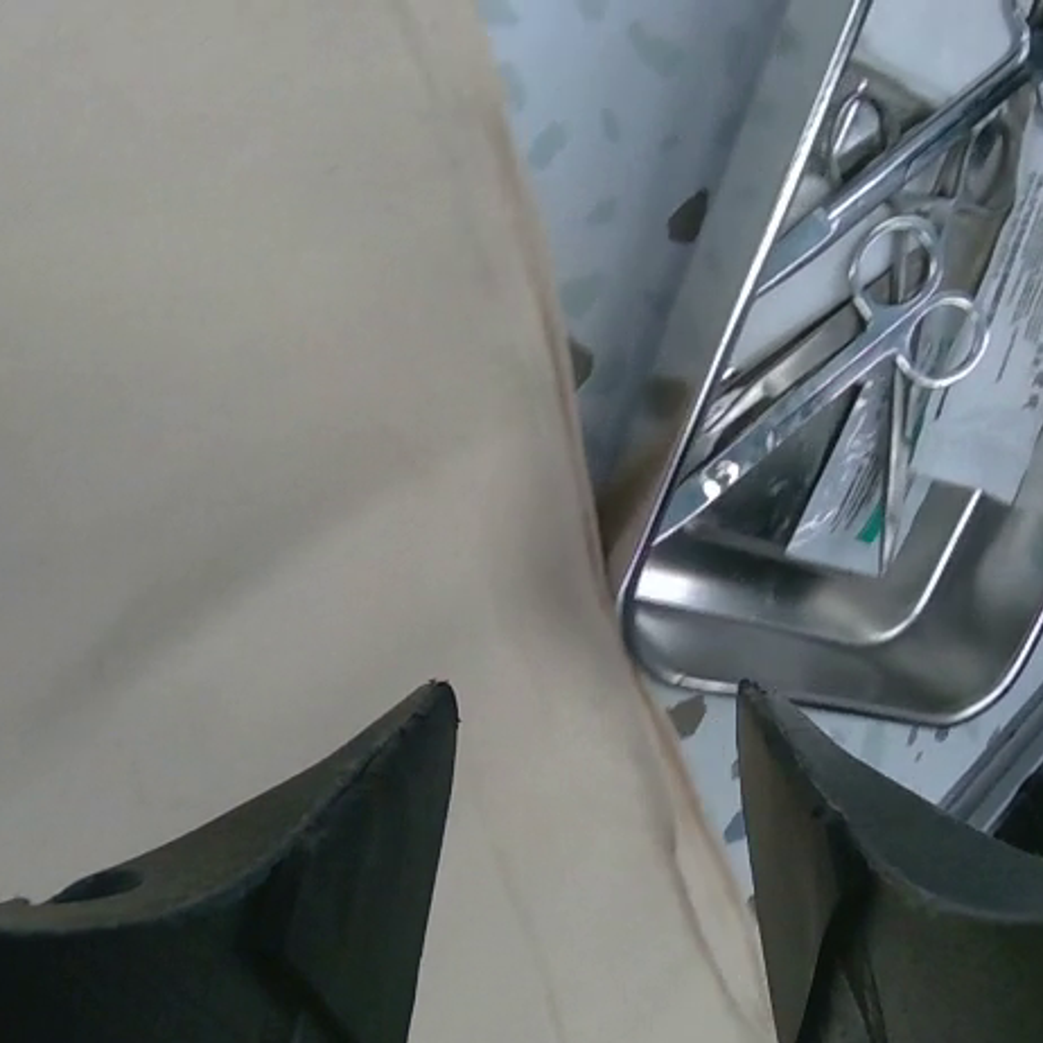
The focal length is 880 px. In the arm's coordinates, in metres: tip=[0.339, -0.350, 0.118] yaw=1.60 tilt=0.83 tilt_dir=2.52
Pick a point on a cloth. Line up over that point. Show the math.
Cloth: pixel (249, 475)
Where the gripper would land: (401, 574)
Error right in the picture ≈ -0.035 m
Error up in the picture ≈ 0.029 m
Picture right, in the arm's axes = (cos(yaw), sin(yaw)) = (cos(1.60), sin(1.60)) = (-0.029, 1.000)
Picture up, in the arm's axes = (-sin(yaw), cos(yaw)) = (-1.000, -0.029)
Move = error right × picture right + error up × picture up = -0.035 × (-0.029, 1.000) + 0.029 × (-1.000, -0.029) = (-0.028, -0.036) m
New position = tip + move = (0.339, -0.350) + (-0.028, -0.036) = (0.311, -0.386) m
Length of the move = √((-0.028)² + (-0.036)²) = 0.046 m
Already lined up (within 0.02 m)? 0.046 ≥ 0.02, so no
